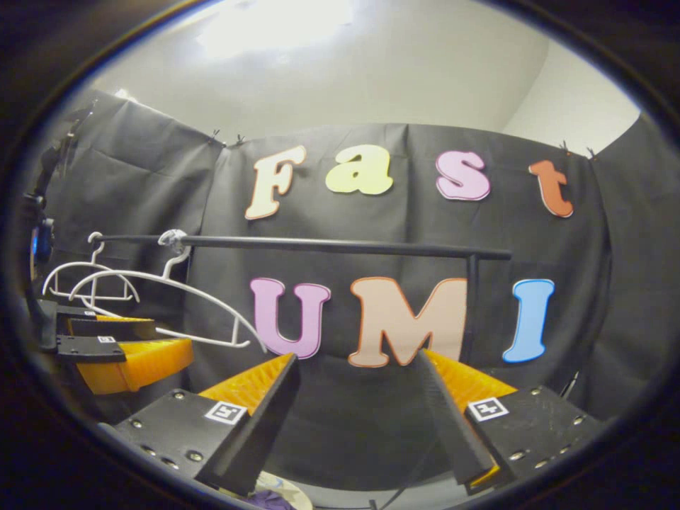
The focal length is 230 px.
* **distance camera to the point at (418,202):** 26.2 inches
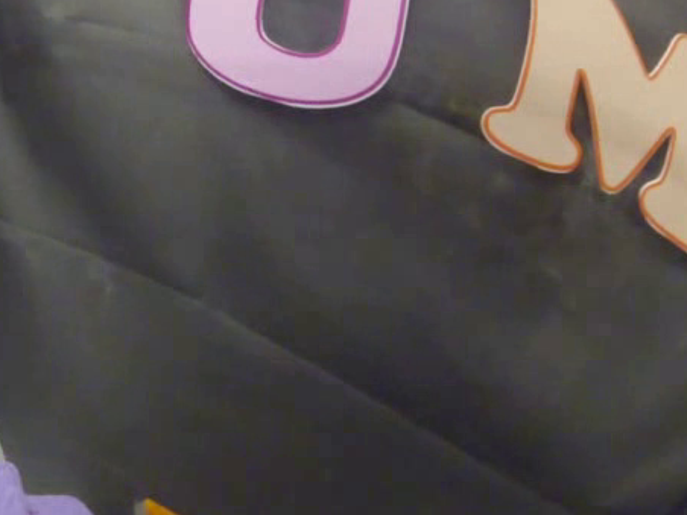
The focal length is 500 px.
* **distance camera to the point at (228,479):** 25.9 inches
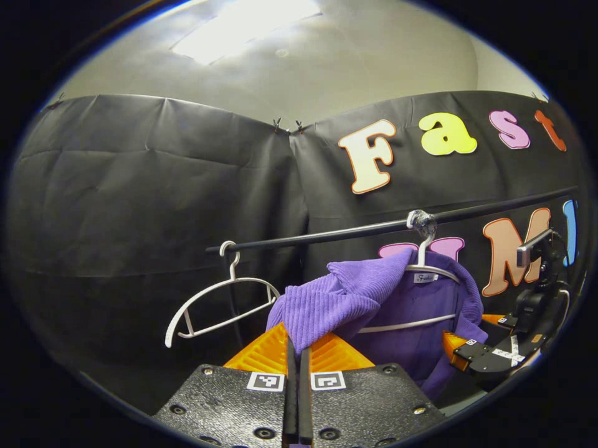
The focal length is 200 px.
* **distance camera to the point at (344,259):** 29.5 inches
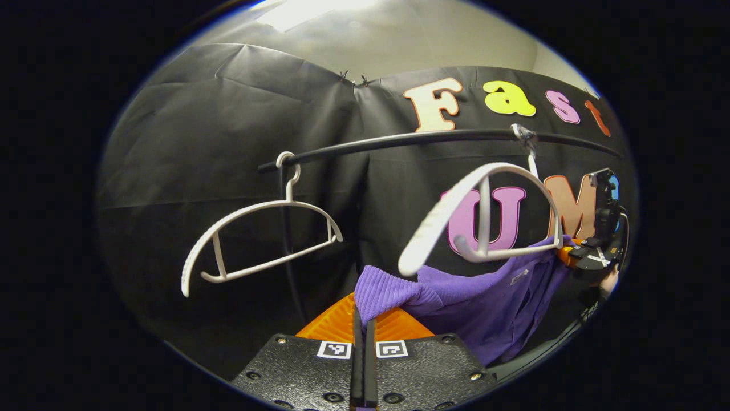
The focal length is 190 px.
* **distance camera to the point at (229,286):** 11.4 inches
